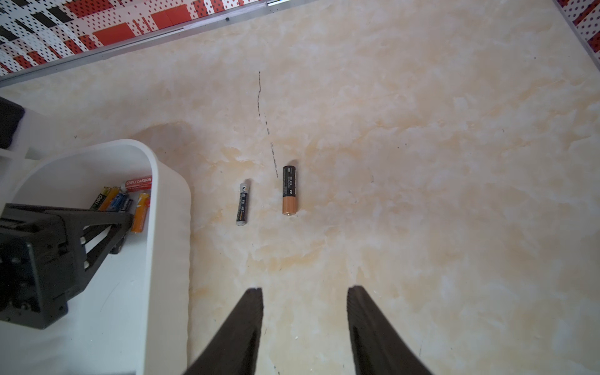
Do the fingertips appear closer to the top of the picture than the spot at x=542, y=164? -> no
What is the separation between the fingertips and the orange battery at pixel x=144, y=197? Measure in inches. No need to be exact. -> around 10 inches
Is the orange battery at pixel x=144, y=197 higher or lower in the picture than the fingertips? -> higher
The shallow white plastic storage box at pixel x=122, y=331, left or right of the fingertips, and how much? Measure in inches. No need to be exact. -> 7 inches to the left
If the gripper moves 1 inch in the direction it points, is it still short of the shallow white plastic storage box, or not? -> yes
